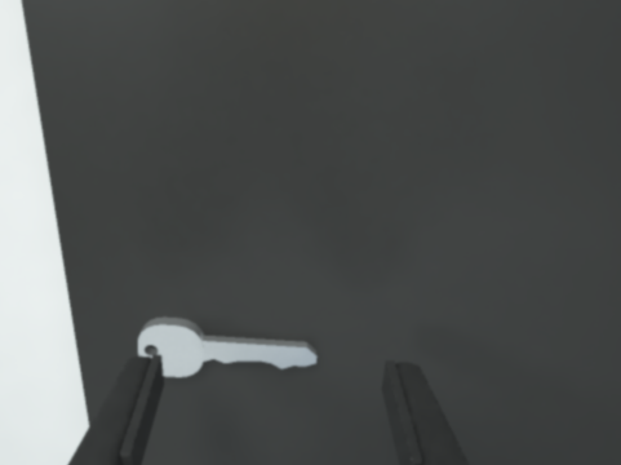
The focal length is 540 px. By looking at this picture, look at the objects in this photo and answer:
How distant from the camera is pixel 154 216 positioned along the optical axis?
0.135 metres

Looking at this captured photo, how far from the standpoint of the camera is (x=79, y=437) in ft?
0.567

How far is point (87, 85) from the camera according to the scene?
119 mm

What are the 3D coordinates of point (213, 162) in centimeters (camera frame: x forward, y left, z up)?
(12.9, 2.3, 1.7)

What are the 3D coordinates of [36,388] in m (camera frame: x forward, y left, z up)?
(0.163, 0.085, -0.049)

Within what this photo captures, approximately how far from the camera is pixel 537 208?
138 millimetres

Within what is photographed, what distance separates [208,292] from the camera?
146 millimetres

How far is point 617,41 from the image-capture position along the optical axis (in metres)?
0.120

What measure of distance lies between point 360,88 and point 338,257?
1.73 inches

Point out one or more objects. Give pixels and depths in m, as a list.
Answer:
- key (198,348): 0.149 m

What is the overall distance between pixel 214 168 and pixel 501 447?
0.127 meters

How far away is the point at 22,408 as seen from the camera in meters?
0.166

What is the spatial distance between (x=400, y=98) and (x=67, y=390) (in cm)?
13.1

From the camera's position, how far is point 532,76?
123 mm

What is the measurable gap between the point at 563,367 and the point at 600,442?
0.116 ft
